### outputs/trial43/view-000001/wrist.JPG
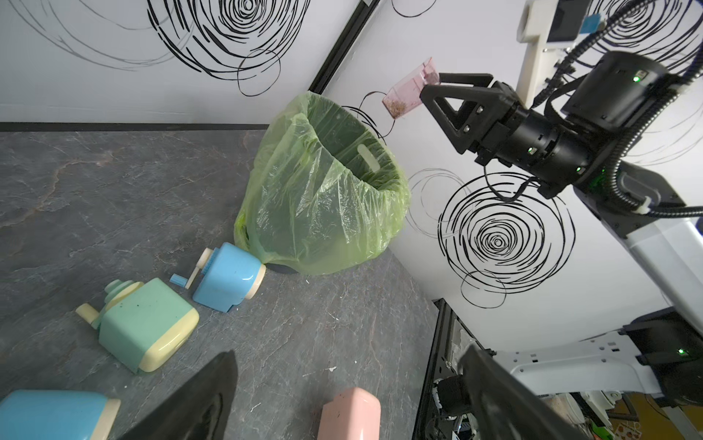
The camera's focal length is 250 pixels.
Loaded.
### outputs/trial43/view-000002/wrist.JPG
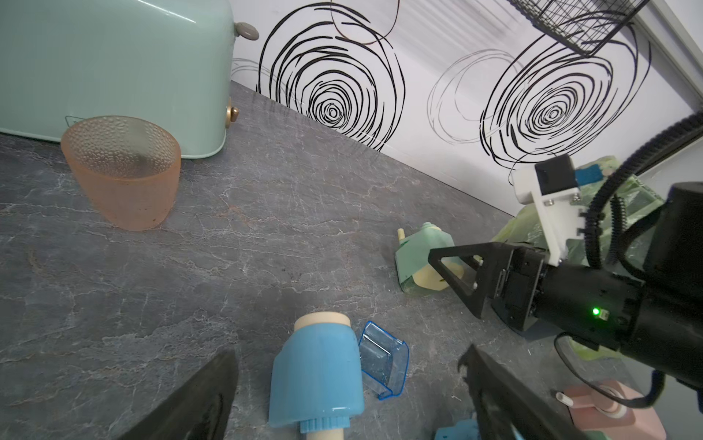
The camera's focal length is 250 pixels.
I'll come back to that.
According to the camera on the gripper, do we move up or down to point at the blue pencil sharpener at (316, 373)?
down
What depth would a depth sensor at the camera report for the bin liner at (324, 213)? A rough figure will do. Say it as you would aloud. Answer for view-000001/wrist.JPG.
twelve inches
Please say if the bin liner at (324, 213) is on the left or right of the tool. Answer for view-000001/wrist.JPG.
left
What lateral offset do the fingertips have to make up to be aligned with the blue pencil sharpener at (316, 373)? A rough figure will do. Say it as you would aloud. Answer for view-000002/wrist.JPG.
one inch left
